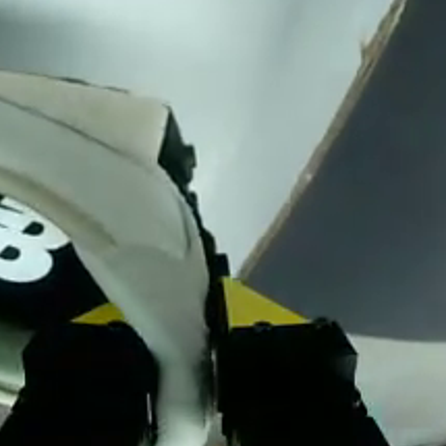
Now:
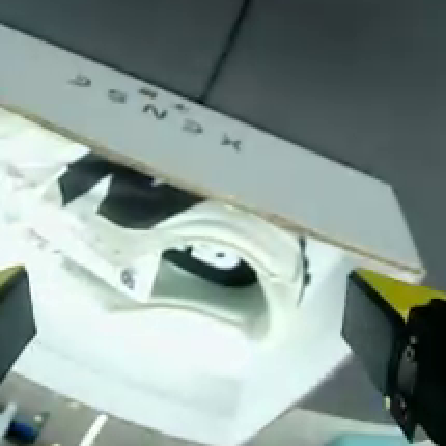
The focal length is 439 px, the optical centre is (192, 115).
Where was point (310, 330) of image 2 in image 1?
[263, 145]
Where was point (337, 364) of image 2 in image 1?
[326, 144]
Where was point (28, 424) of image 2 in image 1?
out of view
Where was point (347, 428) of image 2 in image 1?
hidden
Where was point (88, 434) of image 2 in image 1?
hidden
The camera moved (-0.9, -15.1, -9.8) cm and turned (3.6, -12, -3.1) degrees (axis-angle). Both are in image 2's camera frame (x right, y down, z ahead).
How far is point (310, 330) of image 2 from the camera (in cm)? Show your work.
In image 1: (263, 145)
Lens distortion: too large to triangulate
Depth by eye ≈ 34.0 cm
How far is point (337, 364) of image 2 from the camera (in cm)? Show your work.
In image 1: (326, 144)
Lens distortion: too large to triangulate
Depth by eye ≈ 26.7 cm
